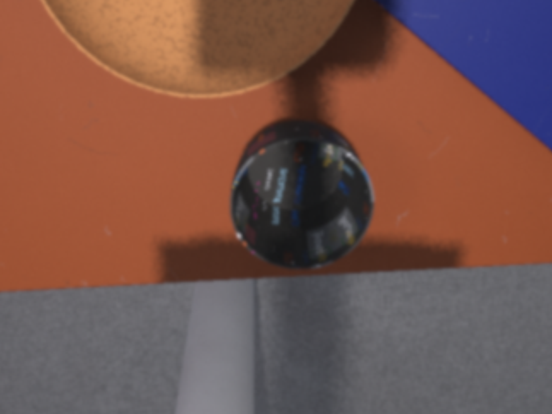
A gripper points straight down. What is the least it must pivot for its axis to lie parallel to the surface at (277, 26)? 46°.
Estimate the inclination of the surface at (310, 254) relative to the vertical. 2°.
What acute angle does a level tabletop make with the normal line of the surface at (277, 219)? 15°.
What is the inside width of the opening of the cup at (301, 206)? 2 inches.
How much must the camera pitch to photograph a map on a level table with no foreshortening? 25°.
